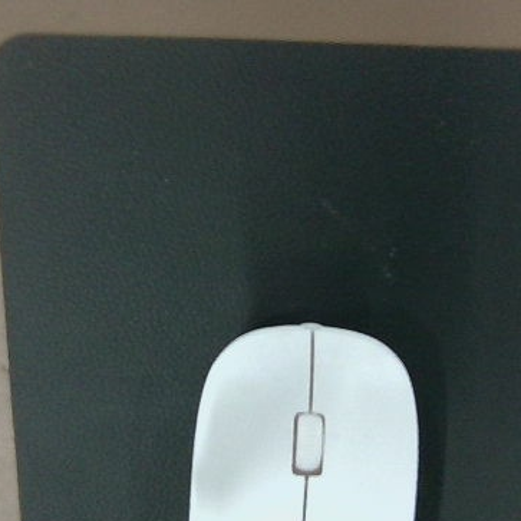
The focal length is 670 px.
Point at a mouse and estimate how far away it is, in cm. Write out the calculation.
Pixel: (304, 451)
Opposite edges: (189, 497), (413, 507)
Apparent size = √((413 - 189)² + (507 - 497)²) = 224 px
Real size ≈ 5.9 cm
Depth = focal length × real size / apparent size = 670 × 5.9 / 224 = 17.6 cm
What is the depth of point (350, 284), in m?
0.180
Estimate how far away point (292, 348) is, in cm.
17.2
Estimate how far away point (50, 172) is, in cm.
17.1
